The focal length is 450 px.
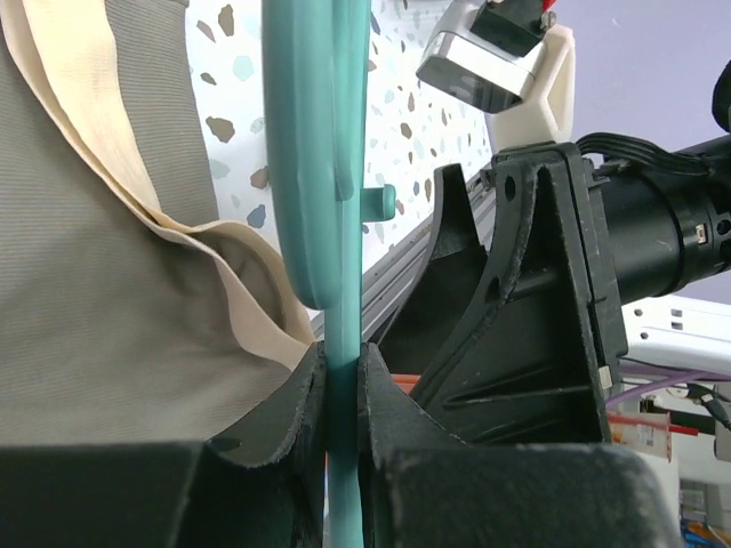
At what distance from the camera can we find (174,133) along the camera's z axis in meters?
0.241

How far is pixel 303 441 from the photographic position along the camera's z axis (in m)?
0.080

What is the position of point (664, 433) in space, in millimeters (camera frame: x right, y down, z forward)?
(543, 290, 820)

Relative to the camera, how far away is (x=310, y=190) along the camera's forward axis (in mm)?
77

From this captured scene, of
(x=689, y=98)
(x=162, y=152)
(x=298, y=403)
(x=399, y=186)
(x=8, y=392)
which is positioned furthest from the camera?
(x=689, y=98)

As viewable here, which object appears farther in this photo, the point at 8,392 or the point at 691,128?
the point at 691,128

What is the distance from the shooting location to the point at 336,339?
118 mm

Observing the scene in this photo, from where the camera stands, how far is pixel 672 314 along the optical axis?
34.9 centimetres

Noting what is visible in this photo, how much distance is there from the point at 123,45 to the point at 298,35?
0.677 feet

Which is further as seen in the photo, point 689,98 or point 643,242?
point 689,98

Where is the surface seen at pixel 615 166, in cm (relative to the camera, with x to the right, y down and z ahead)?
(10.1, -4.6, 18.4)

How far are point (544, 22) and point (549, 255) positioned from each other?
0.273 feet

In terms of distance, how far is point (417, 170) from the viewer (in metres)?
0.460

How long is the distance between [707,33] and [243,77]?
502 mm

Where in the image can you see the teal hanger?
[315,171]

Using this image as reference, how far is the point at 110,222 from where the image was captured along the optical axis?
21.2cm

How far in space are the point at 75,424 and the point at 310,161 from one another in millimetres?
193

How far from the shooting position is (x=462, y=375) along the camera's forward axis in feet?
0.517
